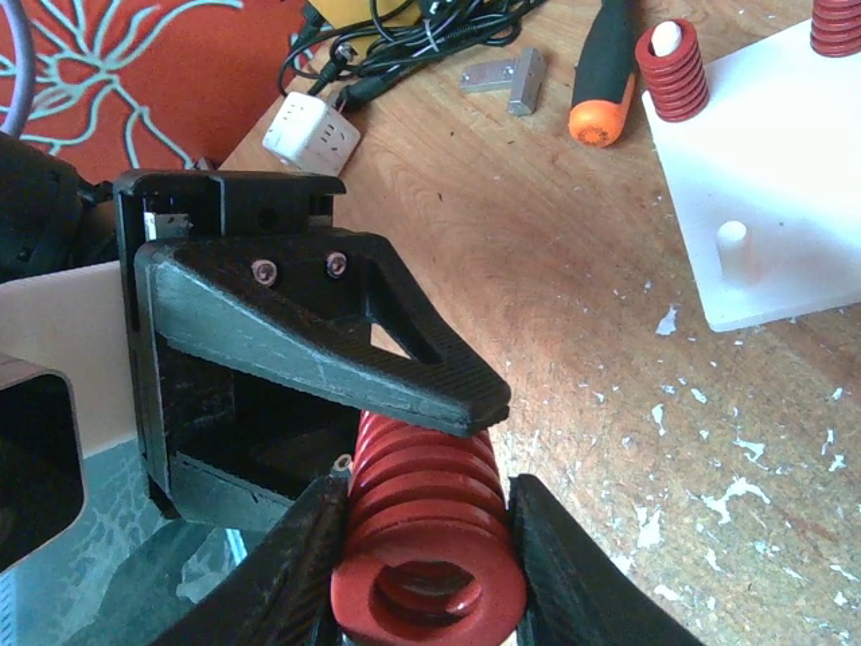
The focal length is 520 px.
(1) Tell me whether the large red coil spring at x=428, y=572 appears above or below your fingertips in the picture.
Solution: Below
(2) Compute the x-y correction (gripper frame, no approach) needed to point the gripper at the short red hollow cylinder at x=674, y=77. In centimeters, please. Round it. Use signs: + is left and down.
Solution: -13, -6
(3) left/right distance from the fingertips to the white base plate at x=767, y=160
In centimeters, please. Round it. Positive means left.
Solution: -18
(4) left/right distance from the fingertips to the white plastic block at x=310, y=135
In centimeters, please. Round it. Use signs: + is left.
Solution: 11
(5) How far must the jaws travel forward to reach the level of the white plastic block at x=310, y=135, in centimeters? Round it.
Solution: 39
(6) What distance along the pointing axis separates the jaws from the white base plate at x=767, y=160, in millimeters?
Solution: 218
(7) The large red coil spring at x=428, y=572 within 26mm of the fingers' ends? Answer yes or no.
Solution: Yes
